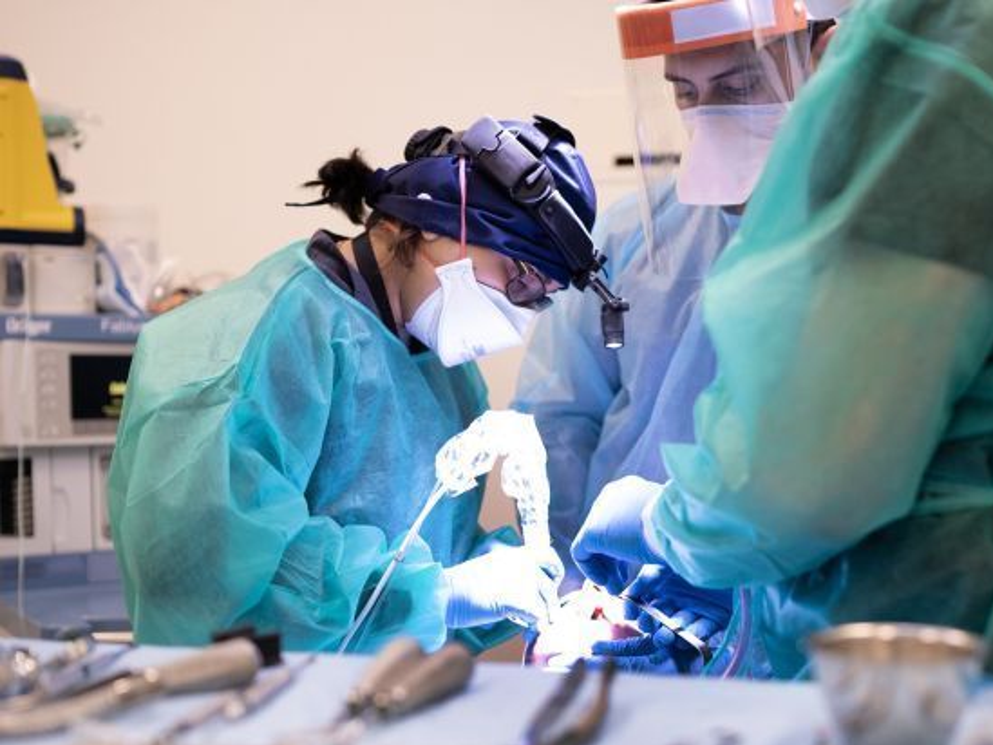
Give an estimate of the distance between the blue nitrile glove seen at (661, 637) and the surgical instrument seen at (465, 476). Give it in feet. 1.0 ft
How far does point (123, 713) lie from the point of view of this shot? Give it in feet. 4.7 ft
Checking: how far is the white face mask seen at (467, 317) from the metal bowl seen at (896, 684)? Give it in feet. 3.6 ft
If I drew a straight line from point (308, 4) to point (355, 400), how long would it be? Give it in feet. 4.3 ft
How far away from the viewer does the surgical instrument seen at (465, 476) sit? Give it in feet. 7.2 ft
